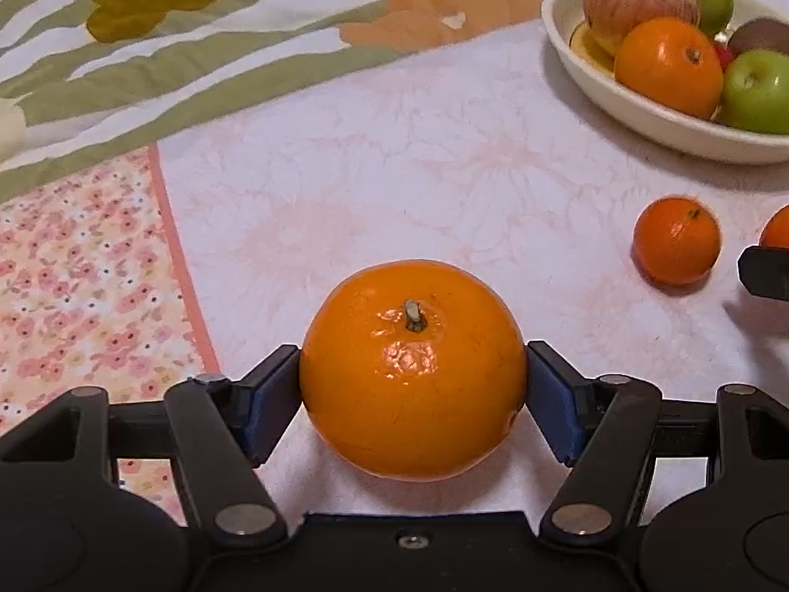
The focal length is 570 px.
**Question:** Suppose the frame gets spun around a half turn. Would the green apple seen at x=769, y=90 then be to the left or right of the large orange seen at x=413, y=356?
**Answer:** Left.

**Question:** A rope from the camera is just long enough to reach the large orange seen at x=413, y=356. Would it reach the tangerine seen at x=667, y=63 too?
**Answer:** No.

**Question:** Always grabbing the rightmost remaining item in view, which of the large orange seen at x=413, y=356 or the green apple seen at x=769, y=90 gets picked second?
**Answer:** The large orange.

